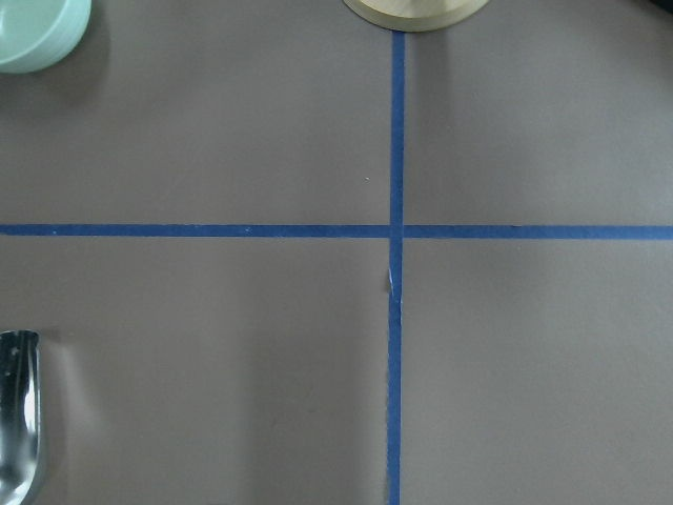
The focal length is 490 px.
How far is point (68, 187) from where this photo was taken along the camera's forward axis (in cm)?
41.2

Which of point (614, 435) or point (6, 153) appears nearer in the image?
point (614, 435)

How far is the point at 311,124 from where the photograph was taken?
1.271 ft

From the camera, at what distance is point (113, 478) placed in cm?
39.1

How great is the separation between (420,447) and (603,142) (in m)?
0.262

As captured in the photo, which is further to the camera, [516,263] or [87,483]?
[87,483]

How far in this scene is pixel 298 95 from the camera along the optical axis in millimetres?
390

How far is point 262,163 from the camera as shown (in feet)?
1.282

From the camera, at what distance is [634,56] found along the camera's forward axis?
1.174 ft

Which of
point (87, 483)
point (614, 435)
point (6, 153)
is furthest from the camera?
point (6, 153)

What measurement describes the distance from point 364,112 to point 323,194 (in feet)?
0.237

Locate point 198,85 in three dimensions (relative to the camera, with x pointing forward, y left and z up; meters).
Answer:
(0.402, 0.115, 0.137)

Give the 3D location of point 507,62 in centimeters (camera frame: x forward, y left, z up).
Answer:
(37.0, -12.9, 14.3)

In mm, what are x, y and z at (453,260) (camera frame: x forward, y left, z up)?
(366, -87, -7)

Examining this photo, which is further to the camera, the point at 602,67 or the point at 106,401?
the point at 106,401

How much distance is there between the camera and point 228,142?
15.58 inches

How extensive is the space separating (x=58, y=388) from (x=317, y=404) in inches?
8.59

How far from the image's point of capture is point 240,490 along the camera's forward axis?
376 mm

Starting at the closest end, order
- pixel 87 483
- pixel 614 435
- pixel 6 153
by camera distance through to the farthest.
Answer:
pixel 614 435, pixel 87 483, pixel 6 153

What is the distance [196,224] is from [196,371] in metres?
0.118

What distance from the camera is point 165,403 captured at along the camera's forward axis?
0.389 metres

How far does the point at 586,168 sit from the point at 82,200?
402 mm

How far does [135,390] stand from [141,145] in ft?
0.661
